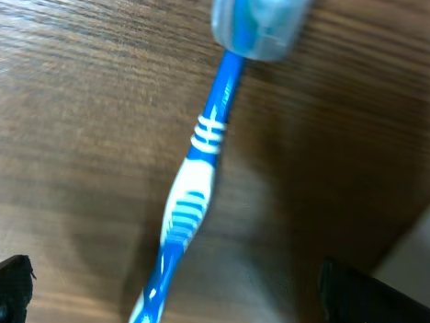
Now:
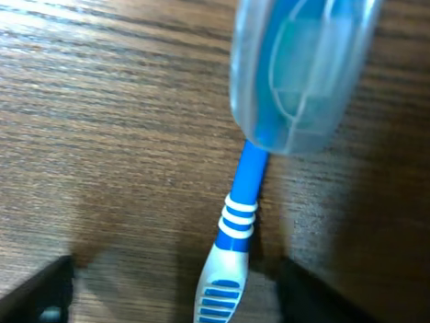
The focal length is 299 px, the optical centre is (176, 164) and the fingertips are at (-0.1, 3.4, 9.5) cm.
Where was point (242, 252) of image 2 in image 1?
[210, 165]
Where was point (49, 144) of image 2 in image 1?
[43, 55]
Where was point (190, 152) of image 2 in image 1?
[172, 74]
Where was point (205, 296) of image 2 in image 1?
[174, 209]
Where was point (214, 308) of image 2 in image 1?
[181, 221]
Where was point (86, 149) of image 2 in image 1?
[79, 62]
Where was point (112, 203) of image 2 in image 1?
[97, 120]
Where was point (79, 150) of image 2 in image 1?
[72, 62]
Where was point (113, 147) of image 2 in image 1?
[104, 62]
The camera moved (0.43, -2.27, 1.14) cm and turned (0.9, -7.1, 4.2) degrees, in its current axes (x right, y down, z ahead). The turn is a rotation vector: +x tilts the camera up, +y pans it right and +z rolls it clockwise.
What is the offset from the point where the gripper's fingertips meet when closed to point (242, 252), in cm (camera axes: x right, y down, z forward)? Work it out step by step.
Same point in image 1: (210, 165)
Lens distortion: small
With the camera's turn undone = (210, 165) rotated by (-0.9, 7.1, -4.2) degrees = (248, 166)
Parallax in y = 166 - 252 = -86 px
Pixels from centre = 166 - 164 = 2 px
Depth = (focal length * move down - pixels from centre * move ahead) / parallax = (299 * (-2.27) - 2 * 1.14) / (-86) = (-678.73 - 2.28) / (-86) = -681.01 / (-86) = 7.9 cm
Right of the camera = (x - centre x) * depth / focal length = (242 - 176) * 7.9 / 299 = 1.7 cm
Down from the camera = (y - centre y) * depth / focal length = (252 - 164) * 7.9 / 299 = 2.3 cm
From the fingertips = (right, down, depth) - fingertips = (1.7, 2.3, 7.9) - (-0.1, 3.4, 9.5) = (1.8, -1.1, -1.6) cm
If I closed now, would that point be between the fingertips? maybe
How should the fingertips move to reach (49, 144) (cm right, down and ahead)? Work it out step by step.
Same point in image 1: (43, 55)
Lens distortion: small
With the camera's turn undone = (43, 55) rotated by (-0.9, 7.1, -4.2) degrees = (79, 73)
Parallax in y = 73 - 144 = -71 px
Pixels from centre = 73 - 164 = -91 px
Depth = (focal length * move down - pixels from centre * move ahead) / parallax = (299 * (-2.27) - (-91) * 1.14) / (-71) = (-678.73 - (-103.74)) / (-71) = -574.99 / (-71) = 8.1 cm
Right of the camera = (x - centre x) * depth / focal length = (49 - 176) * 8.1 / 299 = -3.4 cm
Down from the camera = (y - centre y) * depth / focal length = (144 - 164) * 8.1 / 299 = -0.5 cm
From the fingertips = (right, down, depth) - fingertips = (-3.4, -0.5, 8.1) - (-0.1, 3.4, 9.5) = (-3.3, -3.9, -1.4) cm
If I closed now, would that point be between the fingertips? no
